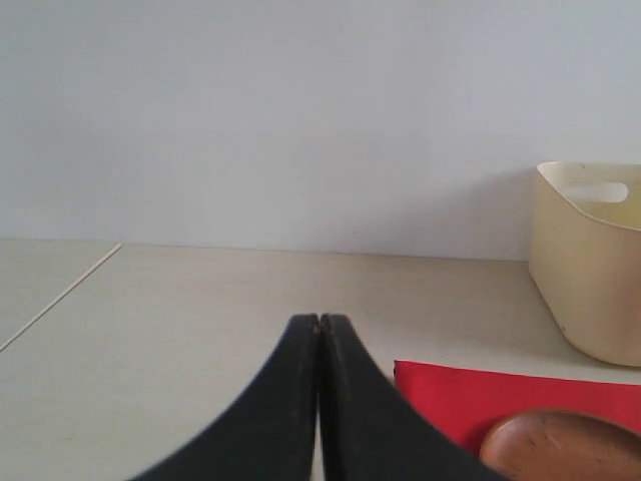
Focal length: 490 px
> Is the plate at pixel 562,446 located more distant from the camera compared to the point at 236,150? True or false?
false
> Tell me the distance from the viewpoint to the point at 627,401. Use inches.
about 14.0 inches
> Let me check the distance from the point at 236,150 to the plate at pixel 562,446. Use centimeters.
about 42.6 centimeters
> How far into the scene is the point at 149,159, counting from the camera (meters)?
about 0.597 meters
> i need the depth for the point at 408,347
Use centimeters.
about 43.5 centimeters
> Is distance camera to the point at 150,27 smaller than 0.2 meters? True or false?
false
